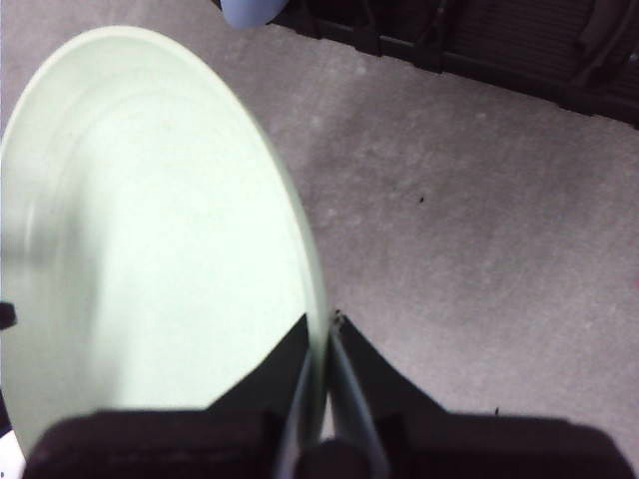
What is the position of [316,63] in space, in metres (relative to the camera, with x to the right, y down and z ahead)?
(-0.010, -0.153, 0.394)

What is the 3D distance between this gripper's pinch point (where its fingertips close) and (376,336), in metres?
0.247

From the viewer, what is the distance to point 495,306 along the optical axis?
0.334 meters

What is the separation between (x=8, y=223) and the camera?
212mm

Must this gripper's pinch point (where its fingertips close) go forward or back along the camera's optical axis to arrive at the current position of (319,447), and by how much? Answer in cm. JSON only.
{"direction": "back", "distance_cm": 5.4}

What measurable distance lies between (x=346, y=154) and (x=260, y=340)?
251mm

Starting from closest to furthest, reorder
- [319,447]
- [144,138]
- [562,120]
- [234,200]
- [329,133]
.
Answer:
[319,447]
[234,200]
[144,138]
[562,120]
[329,133]

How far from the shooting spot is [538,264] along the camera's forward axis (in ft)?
1.069

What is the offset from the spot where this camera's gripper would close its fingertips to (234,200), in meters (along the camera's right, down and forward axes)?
(-0.034, -0.043, 0.037)

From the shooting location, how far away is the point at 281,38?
1.336 ft

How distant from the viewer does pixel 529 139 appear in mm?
334

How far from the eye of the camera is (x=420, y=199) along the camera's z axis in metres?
0.357

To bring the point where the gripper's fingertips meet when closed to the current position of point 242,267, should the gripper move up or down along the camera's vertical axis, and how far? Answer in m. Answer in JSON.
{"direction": "up", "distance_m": 0.019}

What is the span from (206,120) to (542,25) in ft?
0.929

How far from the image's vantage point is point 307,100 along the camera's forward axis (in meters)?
0.395

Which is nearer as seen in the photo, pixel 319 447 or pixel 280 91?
pixel 319 447

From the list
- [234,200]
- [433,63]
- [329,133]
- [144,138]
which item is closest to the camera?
[234,200]

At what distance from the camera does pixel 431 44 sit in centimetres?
33.3

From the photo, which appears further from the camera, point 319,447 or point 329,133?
point 329,133

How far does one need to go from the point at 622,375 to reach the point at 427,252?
15.3 centimetres

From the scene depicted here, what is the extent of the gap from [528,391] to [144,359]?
0.864 feet

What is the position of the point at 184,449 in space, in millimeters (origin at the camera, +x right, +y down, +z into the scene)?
(-17, 25, 53)

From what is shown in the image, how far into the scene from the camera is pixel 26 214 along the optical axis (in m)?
0.212

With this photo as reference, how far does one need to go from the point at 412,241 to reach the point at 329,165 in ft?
0.317

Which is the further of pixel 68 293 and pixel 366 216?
pixel 366 216

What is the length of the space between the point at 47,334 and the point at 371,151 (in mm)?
260

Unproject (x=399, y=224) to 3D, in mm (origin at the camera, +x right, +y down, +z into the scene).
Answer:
(58, -11, 361)
